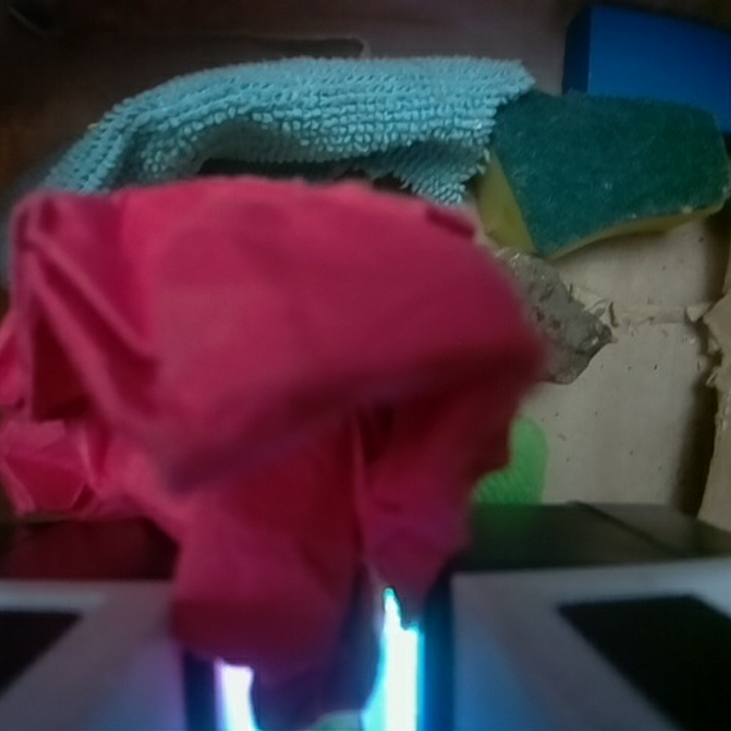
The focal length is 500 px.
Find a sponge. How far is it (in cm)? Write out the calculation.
Location: (587, 168)
Edge pixels: (602, 238), (607, 98)
Size in the image = √((607 - 602)² + (238 - 98)²) = 140 px
Actual size ≈ 3.4 cm
Depth = focal length · actual size / size in the image = 500 · 3.4 / 140 = 12.1 cm
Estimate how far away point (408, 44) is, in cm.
14.6
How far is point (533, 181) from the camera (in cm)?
11.6
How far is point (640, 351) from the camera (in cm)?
14.4
